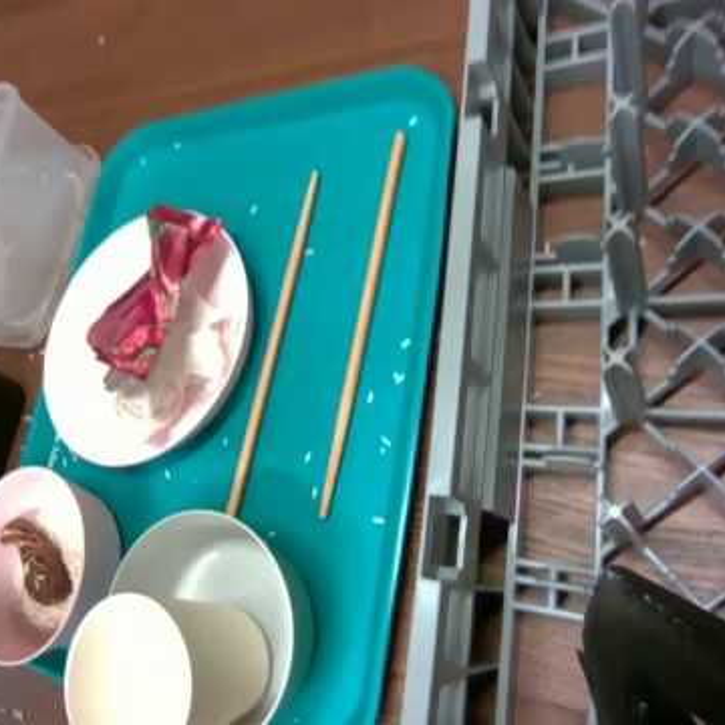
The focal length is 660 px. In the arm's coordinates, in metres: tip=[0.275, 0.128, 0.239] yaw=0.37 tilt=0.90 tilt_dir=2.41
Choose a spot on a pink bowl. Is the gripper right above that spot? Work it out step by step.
Pink bowl: pixel (39, 564)
Going straight down, the gripper lands at: (540, 598)
Offset right in the image: about -0.303 m
Offset up in the image: about 0.019 m
Image right, in the arm's axes = (cos(yaw), sin(yaw)) = (cos(0.37), sin(0.37)) = (0.932, 0.362)
Image up, in the arm's axes = (-sin(yaw), cos(yaw)) = (-0.362, 0.932)
Move = offset right * image right + offset up * image up = -0.303 * (0.932, 0.362) + 0.019 * (-0.362, 0.932) = (-0.289, -0.092) m
Goal = tip + move = (0.275, 0.128) + (-0.289, -0.092) = (-0.014, 0.036) m
Length of the move = sqrt((-0.289)^2 + (-0.092)^2) = 0.303 m
Lined up (within 0.02 m)? 0.303 >= 0.02, so no
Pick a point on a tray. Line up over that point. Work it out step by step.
Tray: pixel (355, 589)
Going straight down, the gripper lands at: (540, 598)
Offset right in the image: about -0.092 m
Offset up in the image: about 0.004 m
Image right, in the arm's axes = (cos(yaw), sin(yaw)) = (cos(0.37), sin(0.37)) = (0.932, 0.362)
Image up, in the arm's axes = (-sin(yaw), cos(yaw)) = (-0.362, 0.932)
Move = offset right * image right + offset up * image up = -0.092 * (0.932, 0.362) + 0.004 * (-0.362, 0.932) = (-0.087, -0.030) m
Goal = tip + move = (0.275, 0.128) + (-0.087, -0.030) = (0.188, 0.098) m
Length of the move = sqrt((-0.087)^2 + (-0.030)^2) = 0.092 m
Lined up already (within 0.02 m)? 0.092 >= 0.02, so no
